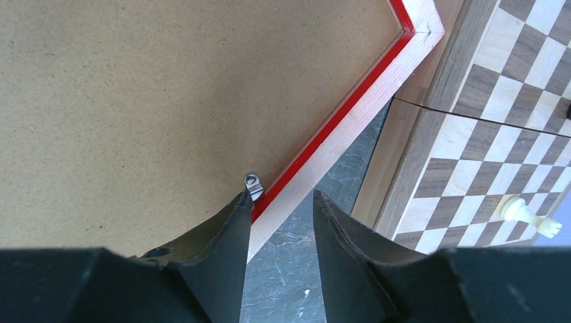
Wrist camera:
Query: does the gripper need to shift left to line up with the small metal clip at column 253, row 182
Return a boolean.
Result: true
